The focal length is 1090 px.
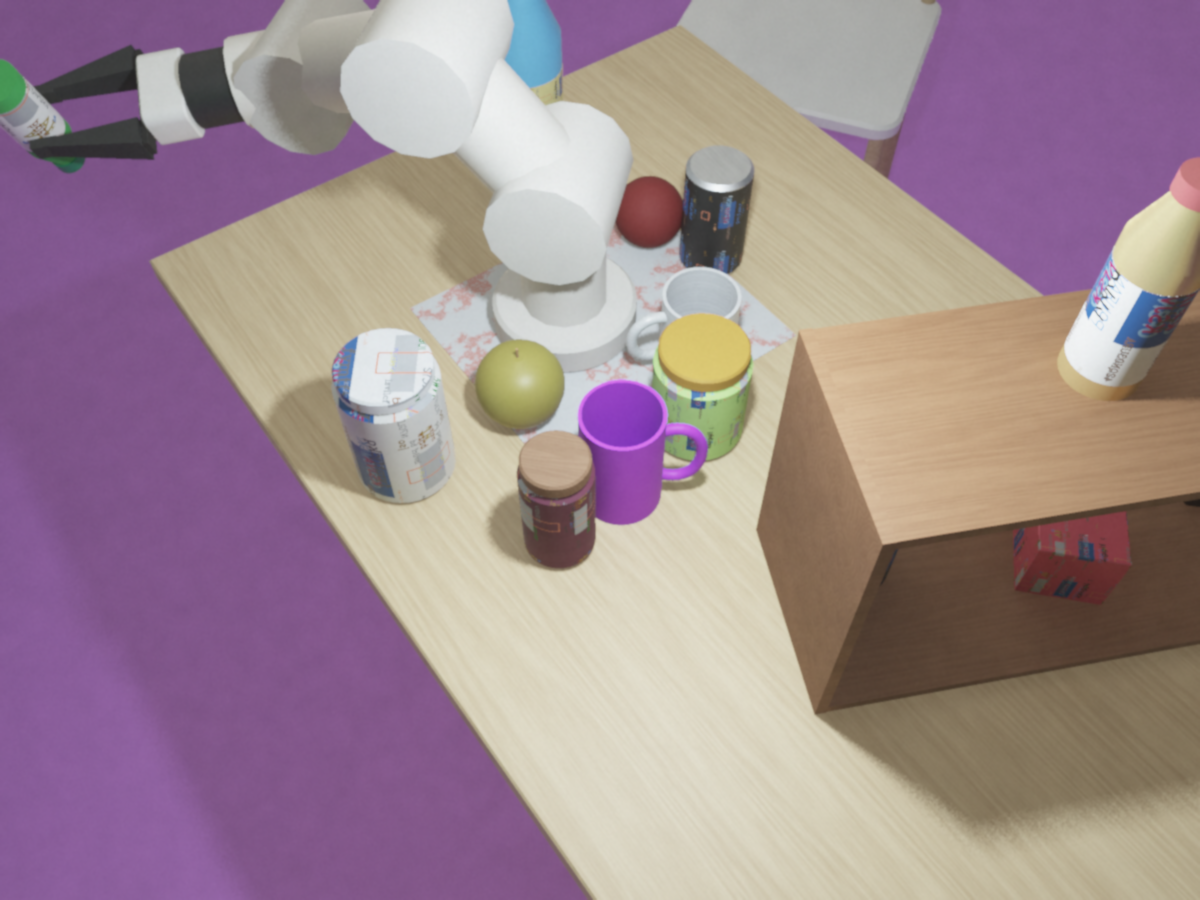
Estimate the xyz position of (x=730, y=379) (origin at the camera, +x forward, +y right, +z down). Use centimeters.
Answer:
(90.5, 10.8, -5.8)

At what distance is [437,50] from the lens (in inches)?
31.68

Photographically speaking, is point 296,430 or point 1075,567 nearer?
point 1075,567

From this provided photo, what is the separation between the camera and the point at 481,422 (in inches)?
40.14

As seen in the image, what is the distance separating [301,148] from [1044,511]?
743 mm

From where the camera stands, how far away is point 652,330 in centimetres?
108.5

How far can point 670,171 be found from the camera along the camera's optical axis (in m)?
1.23

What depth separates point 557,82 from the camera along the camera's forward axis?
3.576 feet

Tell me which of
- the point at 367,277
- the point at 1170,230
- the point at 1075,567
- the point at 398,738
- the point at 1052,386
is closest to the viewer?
the point at 1170,230

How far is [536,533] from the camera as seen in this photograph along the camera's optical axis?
885 mm

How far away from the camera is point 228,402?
2.06 meters

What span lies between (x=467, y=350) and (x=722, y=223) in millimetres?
278

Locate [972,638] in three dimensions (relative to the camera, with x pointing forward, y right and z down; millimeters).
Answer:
(879, 300, 152)

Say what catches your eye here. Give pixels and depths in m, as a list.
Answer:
- ball [649, 212]: 1.096 m
- jar [704, 381]: 0.901 m

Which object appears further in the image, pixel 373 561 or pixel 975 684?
pixel 373 561

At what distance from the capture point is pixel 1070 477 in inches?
26.39

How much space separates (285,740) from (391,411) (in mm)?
991

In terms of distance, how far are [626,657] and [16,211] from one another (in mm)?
2085
